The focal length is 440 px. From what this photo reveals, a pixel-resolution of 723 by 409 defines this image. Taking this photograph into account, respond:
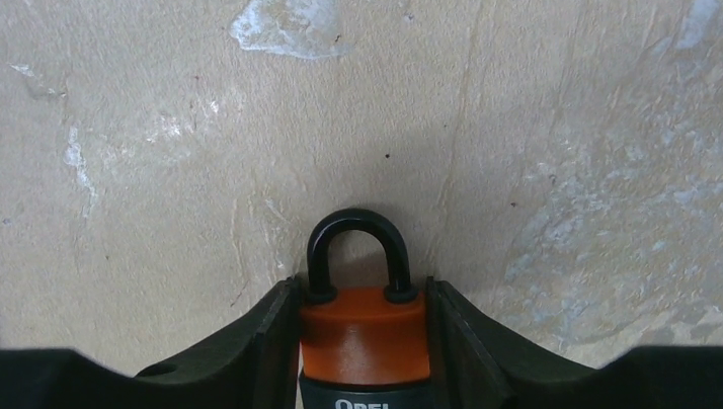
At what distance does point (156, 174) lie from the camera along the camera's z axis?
0.462 ft

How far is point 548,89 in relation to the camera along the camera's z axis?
0.416 feet

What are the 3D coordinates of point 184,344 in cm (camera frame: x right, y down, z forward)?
(-6.6, 5.3, 16.5)

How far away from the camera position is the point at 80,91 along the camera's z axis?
0.132 m

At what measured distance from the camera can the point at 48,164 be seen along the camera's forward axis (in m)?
0.141

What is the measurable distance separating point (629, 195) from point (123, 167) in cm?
16.1

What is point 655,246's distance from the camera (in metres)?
0.144

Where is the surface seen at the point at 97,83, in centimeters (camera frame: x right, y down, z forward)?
(-7.8, -3.6, 13.1)

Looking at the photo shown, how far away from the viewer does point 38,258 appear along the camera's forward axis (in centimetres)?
15.4

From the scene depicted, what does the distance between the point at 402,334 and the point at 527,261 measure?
0.050 m

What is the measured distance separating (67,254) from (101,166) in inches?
1.46

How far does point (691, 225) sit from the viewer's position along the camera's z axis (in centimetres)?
14.0

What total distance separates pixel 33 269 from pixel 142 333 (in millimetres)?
43

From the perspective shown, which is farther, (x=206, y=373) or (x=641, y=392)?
(x=206, y=373)

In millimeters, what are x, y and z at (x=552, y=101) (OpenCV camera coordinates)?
(56, -30, 128)

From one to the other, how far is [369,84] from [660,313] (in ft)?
0.429

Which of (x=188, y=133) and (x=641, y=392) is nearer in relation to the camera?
(x=641, y=392)

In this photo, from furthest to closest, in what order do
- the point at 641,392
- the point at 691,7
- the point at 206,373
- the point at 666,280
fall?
1. the point at 666,280
2. the point at 691,7
3. the point at 206,373
4. the point at 641,392

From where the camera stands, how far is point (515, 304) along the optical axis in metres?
0.154

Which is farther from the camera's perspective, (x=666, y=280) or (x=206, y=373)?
(x=666, y=280)

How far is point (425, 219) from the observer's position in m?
0.143

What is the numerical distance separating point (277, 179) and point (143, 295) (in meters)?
0.068

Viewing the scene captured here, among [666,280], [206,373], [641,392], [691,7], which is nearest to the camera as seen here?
[641,392]
